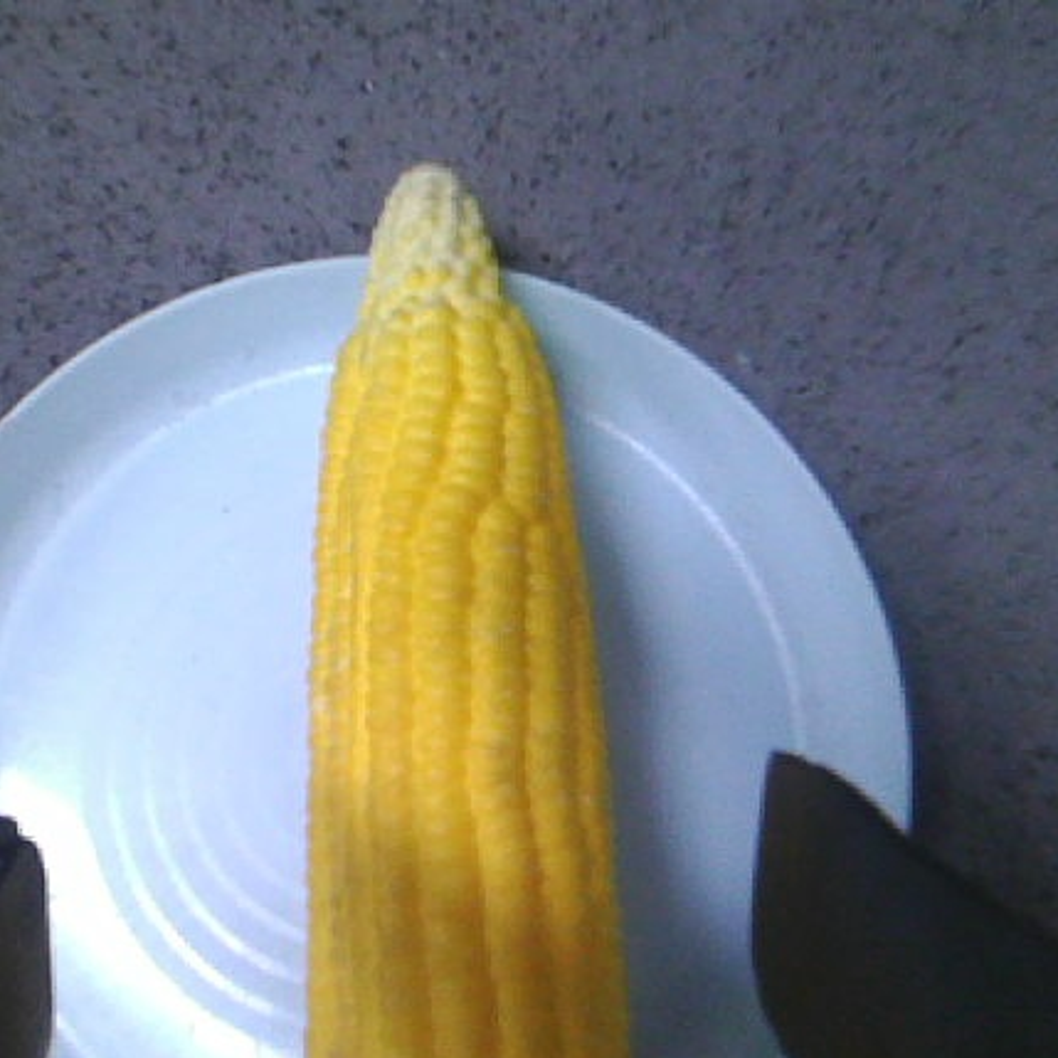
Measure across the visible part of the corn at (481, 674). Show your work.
Physical span ≈ 4.6 cm
Edge pixels: (311, 674), (595, 674)
Span in pixels = 595 - 311 = 284 px
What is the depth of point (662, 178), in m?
0.25
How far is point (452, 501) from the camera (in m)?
0.19
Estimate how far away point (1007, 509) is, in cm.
23.1
